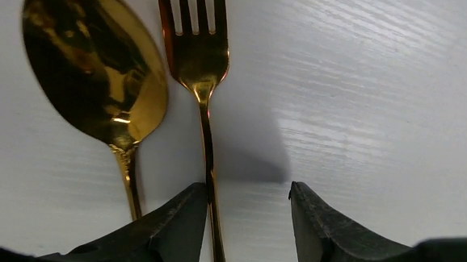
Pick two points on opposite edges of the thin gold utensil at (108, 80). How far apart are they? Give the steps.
Physical span ~ 3.9 cm
Edges: (60, 115), (156, 47)
Apparent span = sqrt((156 - 60)**2 + (115 - 47)**2) = 118 px
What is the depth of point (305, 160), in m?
0.150
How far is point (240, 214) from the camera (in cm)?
15.8
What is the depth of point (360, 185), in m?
0.164
